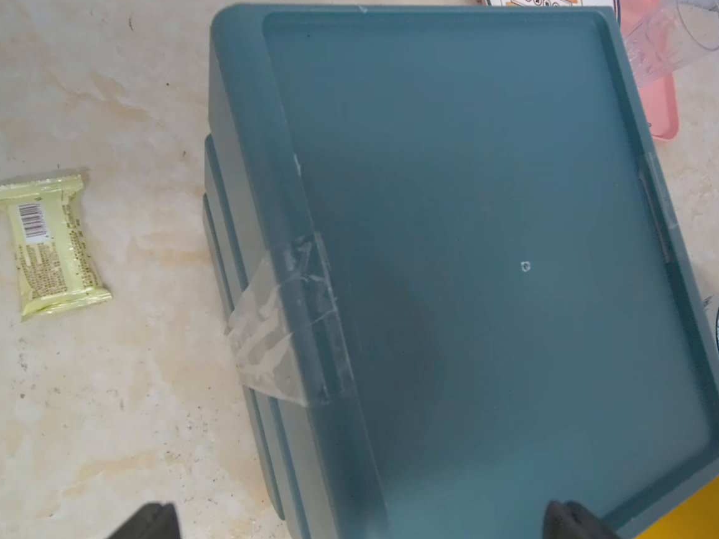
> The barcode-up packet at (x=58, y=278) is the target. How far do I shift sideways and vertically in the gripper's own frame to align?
0.196 m to the left / 0.041 m down
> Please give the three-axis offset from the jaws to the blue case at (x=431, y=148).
0.031 m to the right / 0.058 m up / 0.091 m forward
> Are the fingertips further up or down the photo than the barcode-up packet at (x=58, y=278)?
down
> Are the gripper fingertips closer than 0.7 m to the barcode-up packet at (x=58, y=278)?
yes
